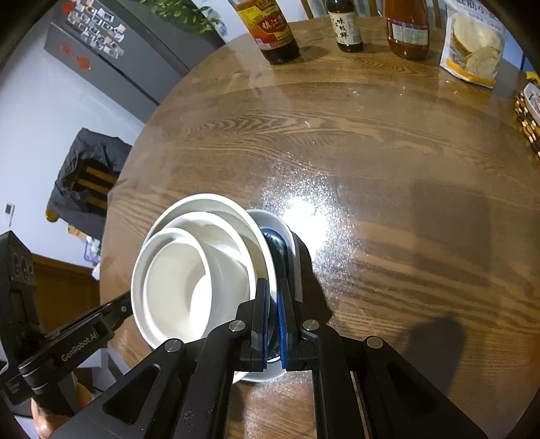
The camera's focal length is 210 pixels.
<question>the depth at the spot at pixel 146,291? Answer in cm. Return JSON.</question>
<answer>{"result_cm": 14}</answer>
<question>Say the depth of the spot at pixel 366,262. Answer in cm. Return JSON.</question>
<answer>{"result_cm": 15}</answer>
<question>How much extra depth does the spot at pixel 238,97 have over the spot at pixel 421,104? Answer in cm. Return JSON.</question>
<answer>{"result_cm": 12}</answer>
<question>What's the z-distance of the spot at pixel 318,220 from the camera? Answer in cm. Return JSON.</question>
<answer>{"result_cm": 18}</answer>
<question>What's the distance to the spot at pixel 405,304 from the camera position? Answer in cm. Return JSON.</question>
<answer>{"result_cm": 13}</answer>
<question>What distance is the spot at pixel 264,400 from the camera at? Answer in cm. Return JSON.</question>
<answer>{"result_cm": 15}</answer>
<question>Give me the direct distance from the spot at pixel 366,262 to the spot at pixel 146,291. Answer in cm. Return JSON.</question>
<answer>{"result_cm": 18}</answer>
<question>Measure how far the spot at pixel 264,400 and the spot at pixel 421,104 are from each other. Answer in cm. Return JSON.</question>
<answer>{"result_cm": 36}</answer>
